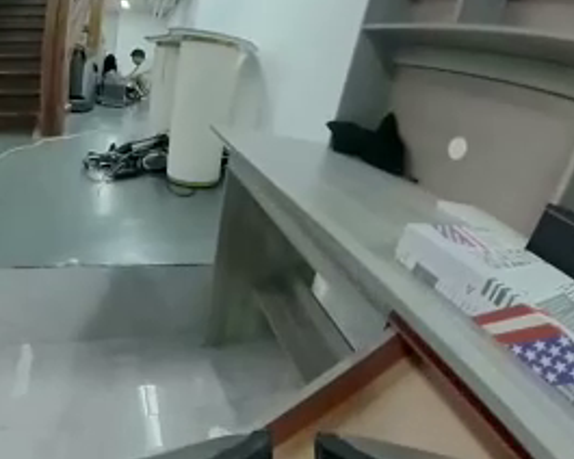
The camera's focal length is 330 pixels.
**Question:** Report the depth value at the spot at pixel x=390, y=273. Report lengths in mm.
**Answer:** 267

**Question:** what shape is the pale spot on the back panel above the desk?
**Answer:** it's round.

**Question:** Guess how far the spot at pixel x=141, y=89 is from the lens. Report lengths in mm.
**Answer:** 4788

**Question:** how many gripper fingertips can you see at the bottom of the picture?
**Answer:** two

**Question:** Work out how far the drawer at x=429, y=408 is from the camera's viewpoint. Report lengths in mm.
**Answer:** 278

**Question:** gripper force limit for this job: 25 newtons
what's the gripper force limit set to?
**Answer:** 25 newtons

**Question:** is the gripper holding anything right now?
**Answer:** no, there's nothing held between its fingers.

